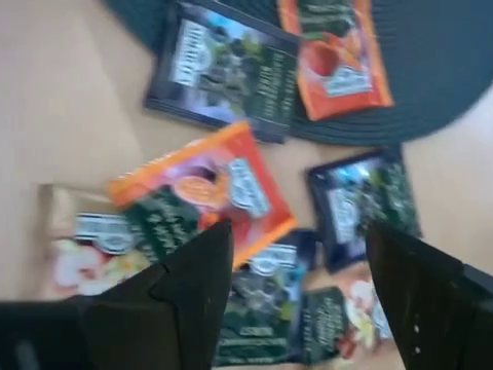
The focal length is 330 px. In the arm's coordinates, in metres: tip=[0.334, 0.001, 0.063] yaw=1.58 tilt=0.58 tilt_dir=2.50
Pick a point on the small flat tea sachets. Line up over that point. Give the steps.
Small flat tea sachets: pixel (243, 220)
Spot straight below the gripper: (244, 231)
Offset right in the picture ≈ 0.000 m
Offset up in the picture ≈ 0.006 m
Picture right, in the arm's axes = (cos(yaw), sin(yaw)) = (cos(1.58), sin(1.58)) = (-0.009, 1.000)
Picture up, in the arm's axes = (-sin(yaw), cos(yaw)) = (-1.000, -0.009)
Move = offset right · picture right + offset up · picture up = 0.000 · (-0.009, 1.000) + 0.006 · (-1.000, -0.009) = (-0.006, 0.000) m
New position = tip + move = (0.334, 0.001) + (-0.006, 0.000) = (0.328, 0.001) m
Distance to move = √((-0.006)² + 0.000²) = 0.006 m
Already lined up (within 0.02 m)? 0.006 < 0.02, so yes
